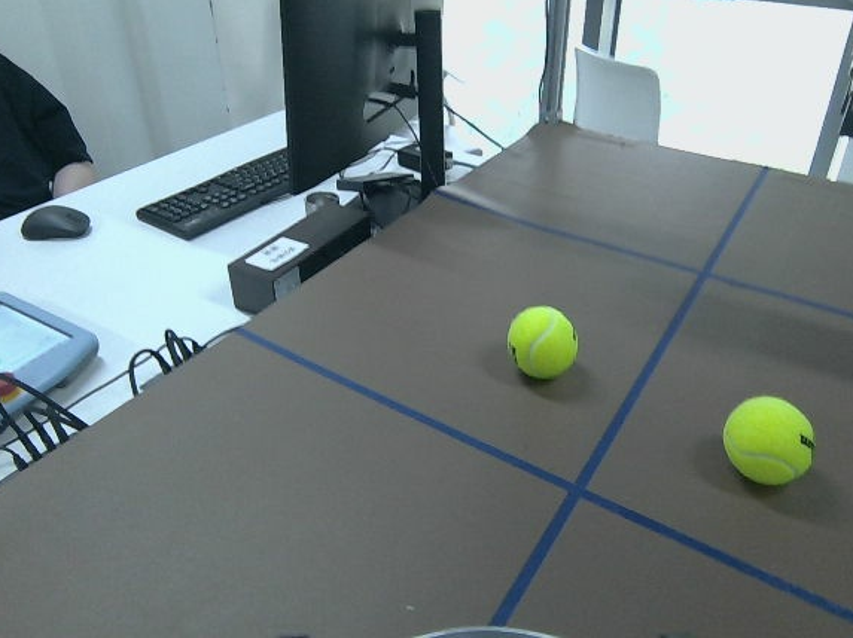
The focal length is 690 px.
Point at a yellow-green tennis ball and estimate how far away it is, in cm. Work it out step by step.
Pixel: (767, 433)
Edges: (768, 396), (768, 484)
Apparent size = 484 - 396 = 88 px
Actual size ≈ 6.9 cm
Depth = focal length × actual size / apparent size = 690 × 6.9 / 88 = 54.1 cm
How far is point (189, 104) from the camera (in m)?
2.35
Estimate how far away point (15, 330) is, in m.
0.87
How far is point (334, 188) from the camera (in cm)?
124.0
